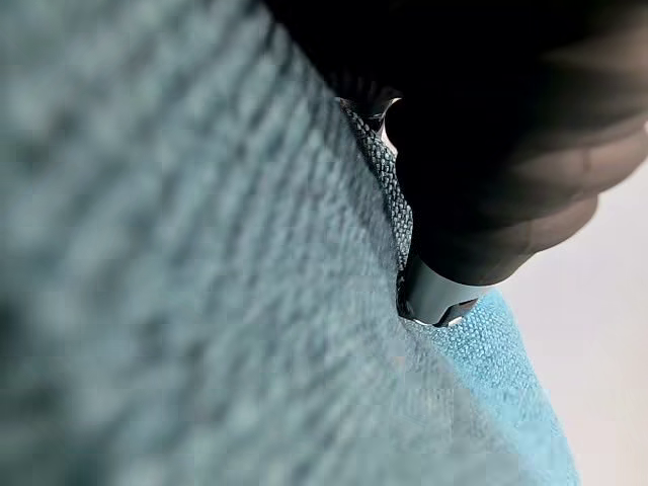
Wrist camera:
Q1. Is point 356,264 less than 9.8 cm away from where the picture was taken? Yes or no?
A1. Yes.

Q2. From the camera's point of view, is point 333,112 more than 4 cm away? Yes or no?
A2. Yes.

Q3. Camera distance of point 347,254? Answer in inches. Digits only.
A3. 2.7

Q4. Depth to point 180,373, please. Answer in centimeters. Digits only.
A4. 4.2

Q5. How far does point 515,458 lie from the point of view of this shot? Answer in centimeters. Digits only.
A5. 11.0

